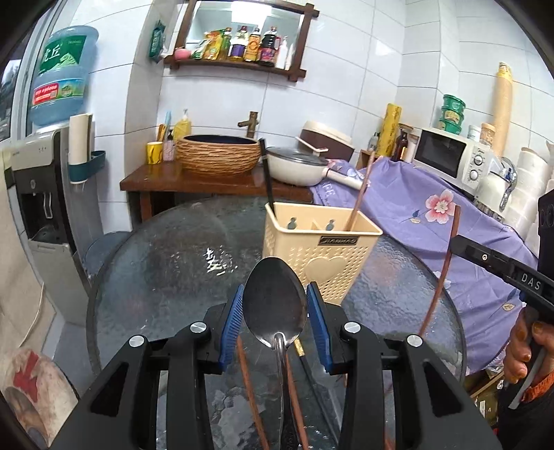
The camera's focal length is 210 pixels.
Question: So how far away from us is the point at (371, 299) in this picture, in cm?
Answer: approx. 36.5 centimetres

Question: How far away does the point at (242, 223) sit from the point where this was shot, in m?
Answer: approx. 0.539 metres

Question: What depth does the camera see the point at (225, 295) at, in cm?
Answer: approx. 32.4 centimetres

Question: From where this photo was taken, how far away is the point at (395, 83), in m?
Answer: approx. 1.047 metres

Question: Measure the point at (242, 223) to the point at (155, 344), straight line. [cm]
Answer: approx. 47.8 centimetres

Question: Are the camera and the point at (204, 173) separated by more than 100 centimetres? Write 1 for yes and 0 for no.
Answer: 0

